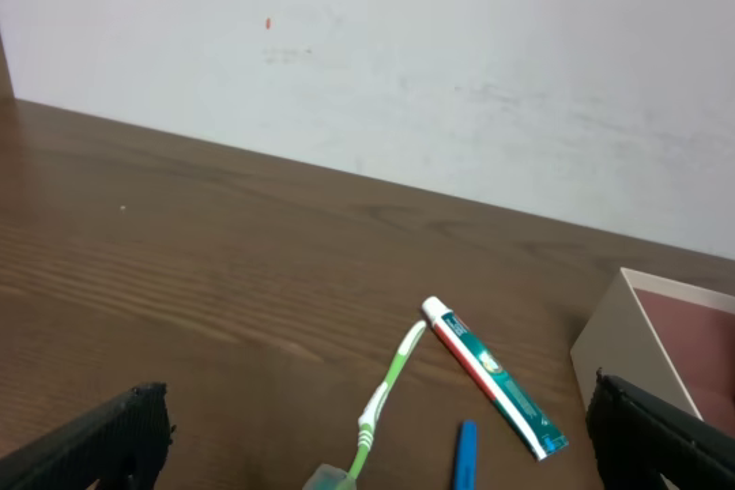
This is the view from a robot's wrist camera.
wrist-cam fingertip alignment to the toothpaste tube at x=545, y=440: right 115 mm; down 170 mm
gripper advance to level with the toothpaste tube at x=545, y=440: 133 mm
forward TCP travel left to the toothbrush at x=369, y=419: 130 mm
